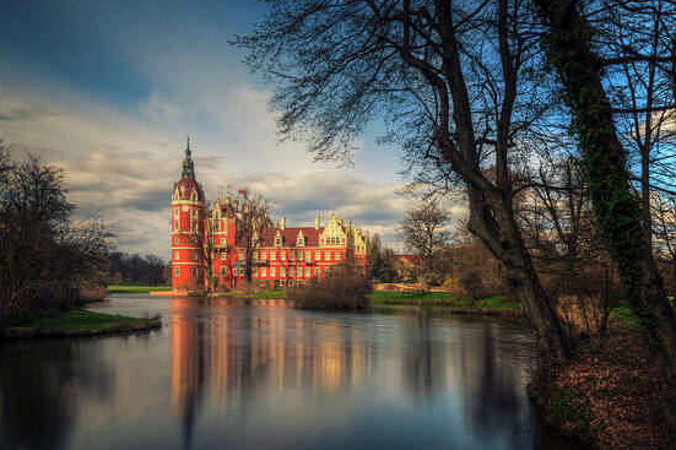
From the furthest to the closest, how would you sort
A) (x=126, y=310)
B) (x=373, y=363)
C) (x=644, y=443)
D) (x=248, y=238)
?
(x=248, y=238), (x=126, y=310), (x=373, y=363), (x=644, y=443)

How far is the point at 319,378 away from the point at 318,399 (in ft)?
6.09

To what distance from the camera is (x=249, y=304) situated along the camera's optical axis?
37.8 metres

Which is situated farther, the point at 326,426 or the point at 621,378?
the point at 326,426

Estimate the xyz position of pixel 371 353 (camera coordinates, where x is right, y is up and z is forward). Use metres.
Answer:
(1.18, -4.57, 14.77)

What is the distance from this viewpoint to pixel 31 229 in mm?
17008

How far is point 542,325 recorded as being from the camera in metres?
7.83

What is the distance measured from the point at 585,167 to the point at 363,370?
833cm

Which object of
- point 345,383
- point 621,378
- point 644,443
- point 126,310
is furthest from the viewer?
point 126,310

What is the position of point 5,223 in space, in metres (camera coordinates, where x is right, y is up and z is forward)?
(-14.09, 0.04, 17.78)

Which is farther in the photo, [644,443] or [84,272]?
[84,272]

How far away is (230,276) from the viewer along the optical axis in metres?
61.9

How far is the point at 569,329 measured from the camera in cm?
883

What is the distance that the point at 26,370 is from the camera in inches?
438

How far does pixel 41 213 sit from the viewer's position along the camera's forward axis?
22.0 meters

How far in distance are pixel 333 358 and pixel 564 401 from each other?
8116 mm

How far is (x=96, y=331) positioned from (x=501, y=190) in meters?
17.1

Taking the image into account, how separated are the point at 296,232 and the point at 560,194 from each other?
60.9 metres

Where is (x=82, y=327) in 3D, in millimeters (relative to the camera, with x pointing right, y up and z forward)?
(-10725, -4340, 17581)

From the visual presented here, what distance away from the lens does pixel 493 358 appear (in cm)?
1375

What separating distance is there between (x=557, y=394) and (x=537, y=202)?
240 inches

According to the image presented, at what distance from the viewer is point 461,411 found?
8.46 meters

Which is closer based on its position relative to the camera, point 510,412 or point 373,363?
point 510,412
